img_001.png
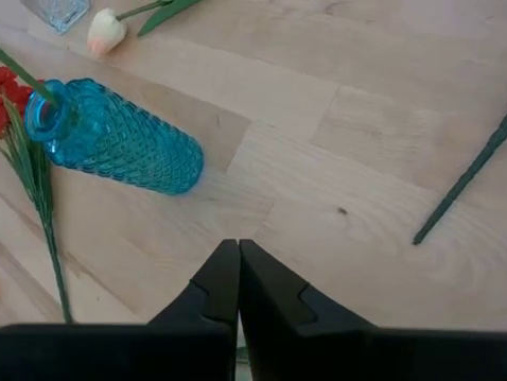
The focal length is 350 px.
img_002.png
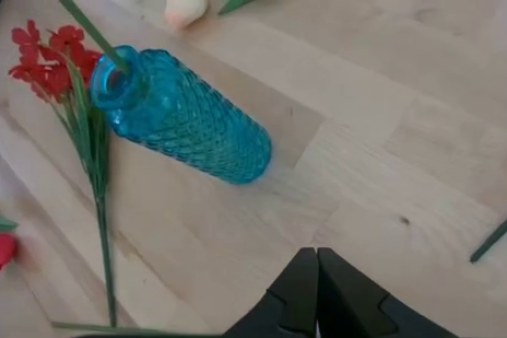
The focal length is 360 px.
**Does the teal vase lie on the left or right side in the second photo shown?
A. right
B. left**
B. left

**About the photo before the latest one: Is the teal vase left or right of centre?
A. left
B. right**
A. left

